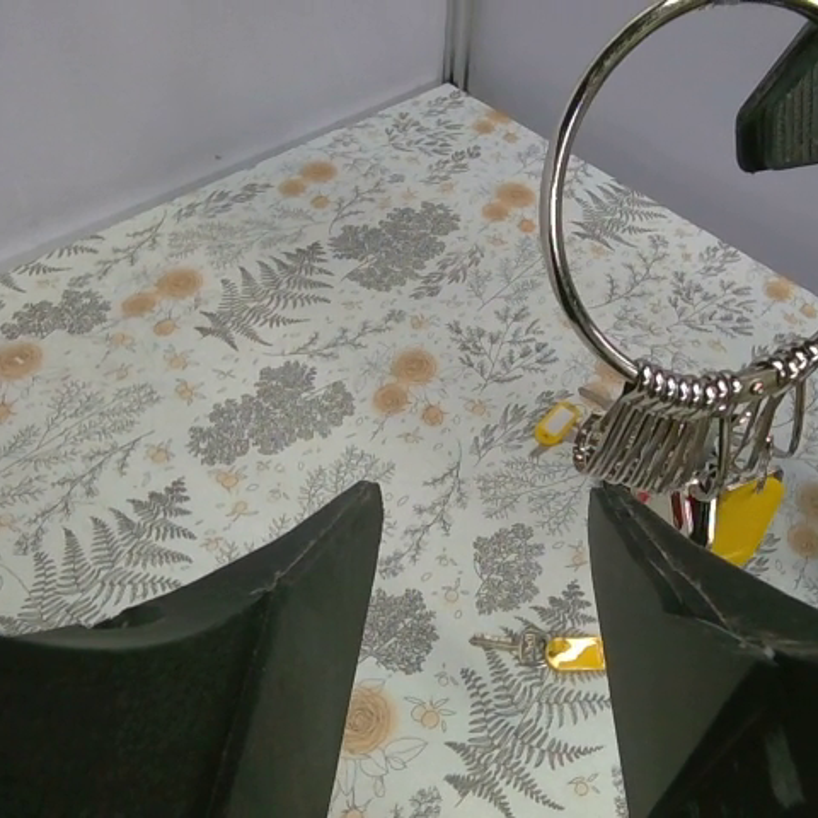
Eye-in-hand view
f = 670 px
Starting from the middle of the photo, should the arm slide left or right to avoid the yellow-tagged key at pixel (564, 416)?
Left.
Would cropping away the left half of this picture keep the yellow-tagged key at pixel (564, 416) in view?
Yes.
Would an arrow drawn from the gripper pointing away from the yellow tag at pixel (571, 655) aim to the left or right?
Left.
